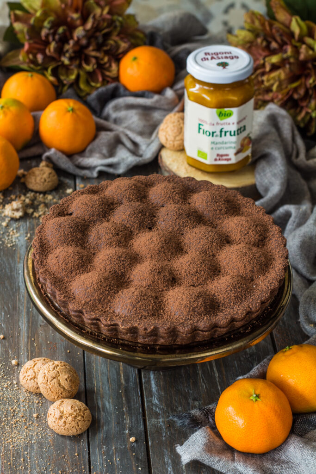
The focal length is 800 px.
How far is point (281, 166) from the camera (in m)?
0.91
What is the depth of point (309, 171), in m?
0.96
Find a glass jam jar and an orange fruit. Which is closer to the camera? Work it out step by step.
Glass jam jar: pixel (218, 108), depth ≈ 84.4 cm
Orange fruit: pixel (253, 415), depth ≈ 64.3 cm
Depths: 64.3 < 84.4
Answer: orange fruit
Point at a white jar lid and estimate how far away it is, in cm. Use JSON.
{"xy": [219, 64], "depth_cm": 84.0}
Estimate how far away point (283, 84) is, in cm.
97.6
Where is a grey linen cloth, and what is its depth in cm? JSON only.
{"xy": [129, 108], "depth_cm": 103.8}
